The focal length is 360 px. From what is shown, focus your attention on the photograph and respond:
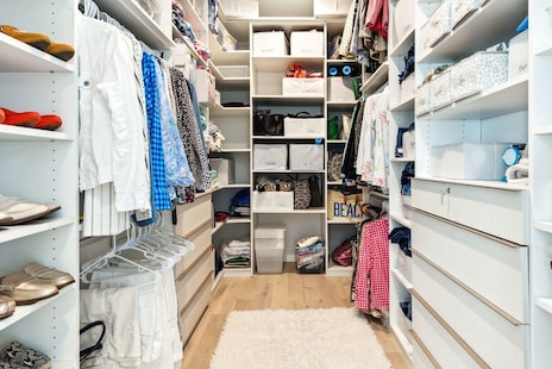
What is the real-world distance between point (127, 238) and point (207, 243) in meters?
0.94

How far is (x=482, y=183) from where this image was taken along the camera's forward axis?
1100mm

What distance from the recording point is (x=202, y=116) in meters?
2.61

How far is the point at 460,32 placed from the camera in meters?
1.31

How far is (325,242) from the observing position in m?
3.42

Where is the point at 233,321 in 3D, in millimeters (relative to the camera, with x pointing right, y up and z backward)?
(-276, -913, -2467)

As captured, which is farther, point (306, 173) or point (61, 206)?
point (306, 173)

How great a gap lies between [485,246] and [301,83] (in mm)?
2499

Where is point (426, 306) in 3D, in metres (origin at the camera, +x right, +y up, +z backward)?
(0.66, -0.53, -1.57)

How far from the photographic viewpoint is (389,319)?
2.26 m

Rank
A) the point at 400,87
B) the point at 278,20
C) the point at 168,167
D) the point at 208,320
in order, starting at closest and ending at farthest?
1. the point at 168,167
2. the point at 400,87
3. the point at 208,320
4. the point at 278,20

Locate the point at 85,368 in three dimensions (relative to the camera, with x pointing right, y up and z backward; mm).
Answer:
(-660, -637, -1320)

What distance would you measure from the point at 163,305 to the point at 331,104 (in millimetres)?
2522

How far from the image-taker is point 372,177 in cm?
234

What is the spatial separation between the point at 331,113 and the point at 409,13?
6.20 feet

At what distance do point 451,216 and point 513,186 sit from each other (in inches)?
15.5

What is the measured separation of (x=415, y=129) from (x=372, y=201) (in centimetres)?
144

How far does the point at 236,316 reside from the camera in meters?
2.56

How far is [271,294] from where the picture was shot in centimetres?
297

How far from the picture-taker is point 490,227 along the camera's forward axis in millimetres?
1067

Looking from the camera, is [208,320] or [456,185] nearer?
[456,185]

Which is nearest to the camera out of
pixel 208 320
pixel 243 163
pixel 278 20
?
pixel 208 320

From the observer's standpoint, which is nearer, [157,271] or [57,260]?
[57,260]
